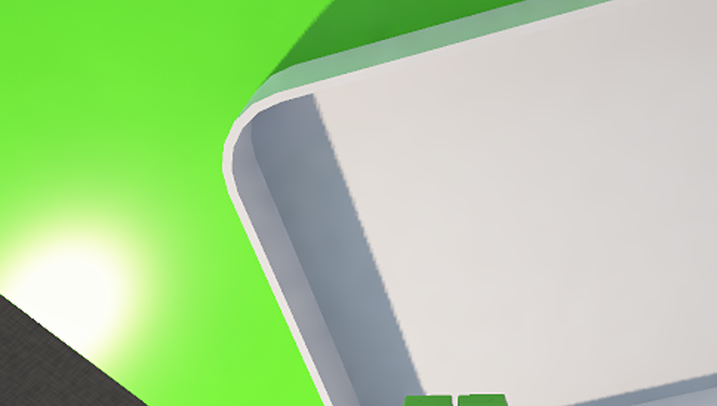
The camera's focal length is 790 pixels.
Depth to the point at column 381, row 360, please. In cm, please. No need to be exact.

Around 42 centimetres.

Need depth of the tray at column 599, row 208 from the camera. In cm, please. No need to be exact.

It's about 37 centimetres away.

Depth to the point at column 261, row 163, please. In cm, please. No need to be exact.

38 centimetres.

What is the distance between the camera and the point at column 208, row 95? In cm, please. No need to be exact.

Maybe 37 centimetres.

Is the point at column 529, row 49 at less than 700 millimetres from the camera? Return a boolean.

true

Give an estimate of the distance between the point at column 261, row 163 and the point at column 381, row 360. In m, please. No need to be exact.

0.12 metres or so.

